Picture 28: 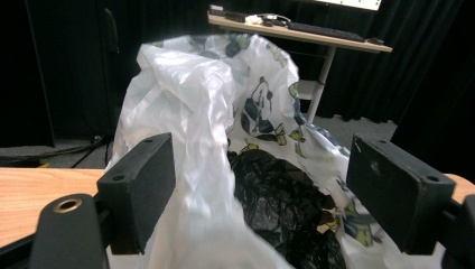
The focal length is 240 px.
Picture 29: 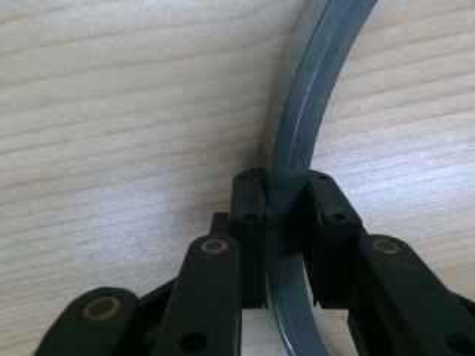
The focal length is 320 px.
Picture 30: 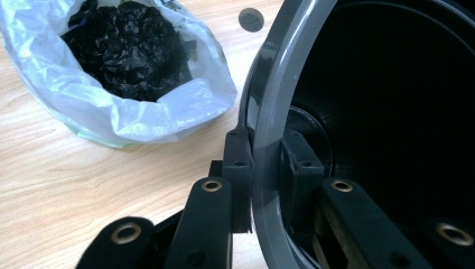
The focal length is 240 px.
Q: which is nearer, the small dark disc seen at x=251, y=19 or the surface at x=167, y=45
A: surface at x=167, y=45
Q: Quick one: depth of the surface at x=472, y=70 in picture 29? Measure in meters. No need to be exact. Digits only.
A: 0.1
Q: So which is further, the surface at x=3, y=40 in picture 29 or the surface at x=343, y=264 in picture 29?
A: surface at x=3, y=40 in picture 29
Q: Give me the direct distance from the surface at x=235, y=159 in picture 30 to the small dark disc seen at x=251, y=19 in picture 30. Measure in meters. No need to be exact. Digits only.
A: 0.4
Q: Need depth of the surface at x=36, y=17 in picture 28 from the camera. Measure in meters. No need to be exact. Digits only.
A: 1.0
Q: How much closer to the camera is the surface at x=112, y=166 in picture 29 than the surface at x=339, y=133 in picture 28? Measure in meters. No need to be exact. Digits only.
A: 1.9
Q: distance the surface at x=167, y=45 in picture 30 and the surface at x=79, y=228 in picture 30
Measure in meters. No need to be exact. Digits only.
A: 0.3
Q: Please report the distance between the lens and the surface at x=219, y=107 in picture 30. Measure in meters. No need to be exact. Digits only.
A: 0.3
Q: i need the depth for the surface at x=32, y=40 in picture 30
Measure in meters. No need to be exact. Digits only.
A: 0.2
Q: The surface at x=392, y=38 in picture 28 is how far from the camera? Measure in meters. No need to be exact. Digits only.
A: 1.9
